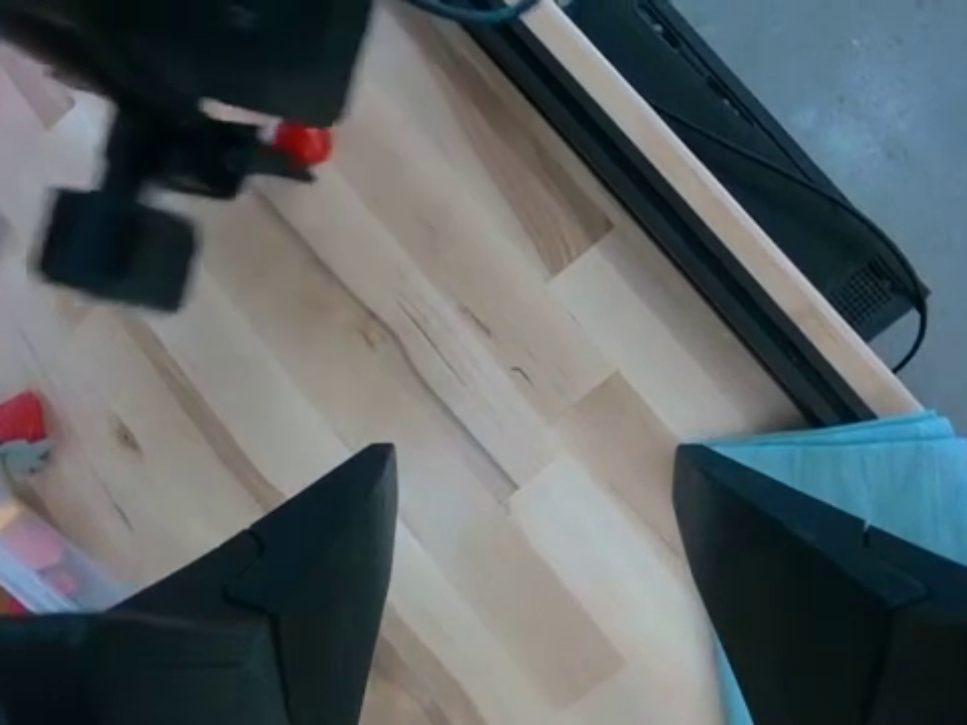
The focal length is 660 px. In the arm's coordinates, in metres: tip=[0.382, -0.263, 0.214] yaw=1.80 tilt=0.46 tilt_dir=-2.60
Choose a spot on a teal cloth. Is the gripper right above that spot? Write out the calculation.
Teal cloth: at (889, 470)
Going straight down, the gripper lands at: (577, 429)
Error right in the picture ≈ 0.134 m
Error up in the picture ≈ -0.016 m
Picture right, in the arm's axes = (cos(yaw), sin(yaw)) = (cos(1.80), sin(1.80)) = (-0.227, 0.974)
Picture up, in the arm's axes = (-sin(yaw), cos(yaw)) = (-0.974, -0.227)
Move = error right * picture right + error up * picture up = 0.134 * (-0.227, 0.974) + (-0.016) * (-0.974, -0.227) = (-0.015, 0.134) m
New position = tip + move = (0.382, -0.263) + (-0.015, 0.134) = (0.367, -0.129) m
Distance to move = sqrt((-0.015)^2 + 0.134^2) = 0.135 m
Lined up (within 0.02 m)? 0.135 >= 0.02, so no
